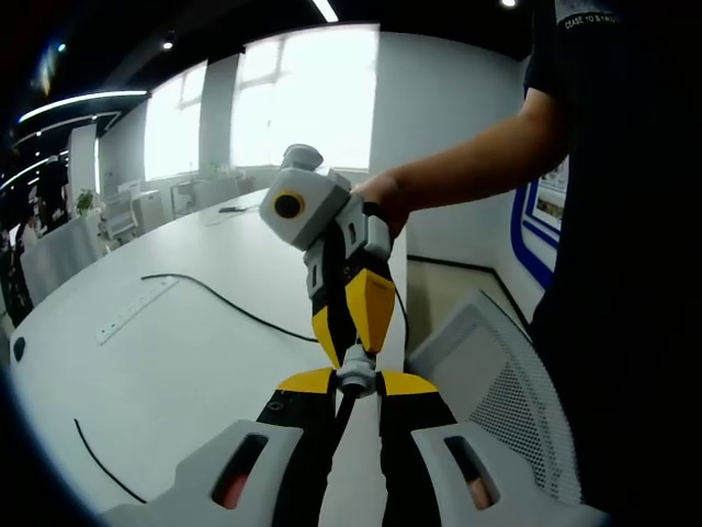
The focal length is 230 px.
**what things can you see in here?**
a white table, black cables, a white power strip, two yellow-tipped grippers, a mesh-backed chair, bright windows and a person in dark clothes.

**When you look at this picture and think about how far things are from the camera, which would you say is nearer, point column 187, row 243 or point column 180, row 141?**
point column 187, row 243

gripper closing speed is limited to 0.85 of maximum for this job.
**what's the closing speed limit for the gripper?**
0.85 of maximum

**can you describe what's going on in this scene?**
someone in a dark top is holding a gripper with yellow tips over a long white table, and its tips meet a small grey fitting near the camera's own gripper. a black cable hangs from the fitting, and more cable lies on the table. behind it is an office-like room with bright windows and ceiling lights.

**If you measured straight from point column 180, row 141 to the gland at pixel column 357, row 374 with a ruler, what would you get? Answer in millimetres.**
4277 millimetres

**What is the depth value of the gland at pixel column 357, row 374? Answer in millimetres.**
110 millimetres

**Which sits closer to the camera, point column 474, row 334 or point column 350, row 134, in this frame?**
point column 474, row 334

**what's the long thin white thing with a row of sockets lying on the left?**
it looks like a power strip.

